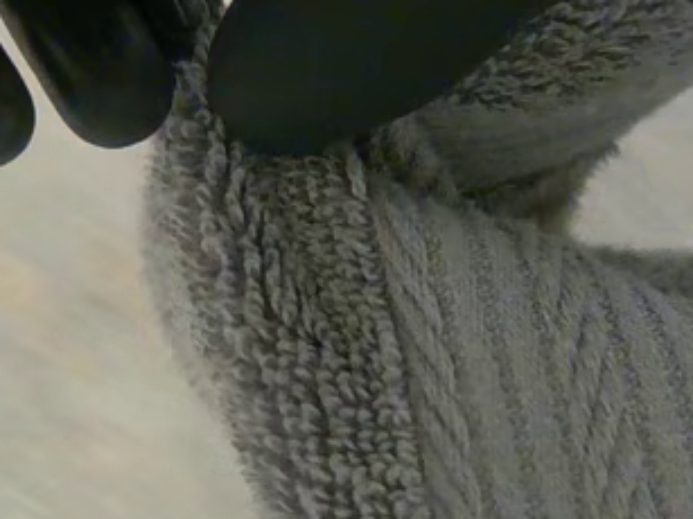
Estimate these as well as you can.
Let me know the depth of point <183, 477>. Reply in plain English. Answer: Roughly 51.9 cm.
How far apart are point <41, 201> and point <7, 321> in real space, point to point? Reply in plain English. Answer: Somewhere around 7.3 cm.
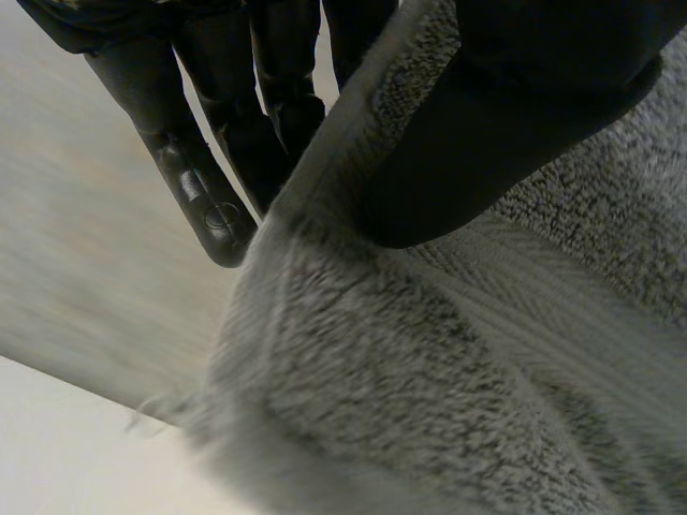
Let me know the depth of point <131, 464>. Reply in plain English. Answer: Roughly 49.7 cm.
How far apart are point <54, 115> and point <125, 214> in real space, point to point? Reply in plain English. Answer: Somewhere around 13.9 cm.
